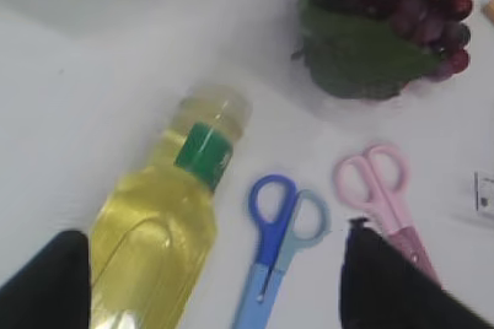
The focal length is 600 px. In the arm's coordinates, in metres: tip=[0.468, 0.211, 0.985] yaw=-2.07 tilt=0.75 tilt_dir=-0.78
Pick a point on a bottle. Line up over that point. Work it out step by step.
Bottle: at (150, 268)
Going straight down, the gripper lands at: (118, 305)
Offset right in the image ≈ 0.015 m
Offset up in the image ≈ 0.017 m
Image right, in the arm's axes = (cos(yaw), sin(yaw)) = (cos(-2.07), sin(-2.07)) = (-0.479, -0.878)
Image up, in the arm's axes = (-sin(yaw), cos(yaw)) = (0.878, -0.479)
Move = offset right × image right + offset up × image up = 0.015 × (-0.479, -0.878) + 0.017 × (0.878, -0.479) = (0.008, -0.021) m
Target = tip + move = (0.468, 0.211) + (0.008, -0.021) = (0.476, 0.190) m
Length of the move = √(0.008² + (-0.021)²) = 0.022 m
Already lined up (within 0.02 m)? 0.022 ≥ 0.02, so no
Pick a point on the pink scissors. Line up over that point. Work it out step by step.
Pink scissors: at (384, 199)
Going straight down, the gripper lands at: (118, 305)
Offset right in the image ≈ 0.168 m
Offset up in the image ≈ 0.069 m
Image right, in the arm's axes = (cos(yaw), sin(yaw)) = (cos(-2.07), sin(-2.07)) = (-0.479, -0.878)
Image up, in the arm's axes = (-sin(yaw), cos(yaw)) = (0.878, -0.479)
Move = offset right × image right + offset up × image up = 0.168 × (-0.479, -0.878) + 0.069 × (0.878, -0.479) = (-0.020, -0.181) m
Target = tip + move = (0.468, 0.211) + (-0.020, -0.181) = (0.448, 0.030) m
Length of the move = √((-0.020)² + (-0.181)²) = 0.182 m
Already lined up (within 0.02 m)? 0.182 ≥ 0.02, so no
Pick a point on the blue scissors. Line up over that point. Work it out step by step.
Blue scissors: at (267, 268)
Going straight down, the gripper lands at: (118, 305)
Offset right in the image ≈ 0.090 m
Offset up in the image ≈ 0.024 m
Image right, in the arm's axes = (cos(yaw), sin(yaw)) = (cos(-2.07), sin(-2.07)) = (-0.479, -0.878)
Image up, in the arm's axes = (-sin(yaw), cos(yaw)) = (0.878, -0.479)
Move = offset right × image right + offset up × image up = 0.090 × (-0.479, -0.878) + 0.024 × (0.878, -0.479) = (-0.022, -0.091) m
Target = tip + move = (0.468, 0.211) + (-0.022, -0.091) = (0.446, 0.120) m
Length of the move = √((-0.022)² + (-0.091)²) = 0.094 m
Already lined up (within 0.02 m)? 0.094 ≥ 0.02, so no
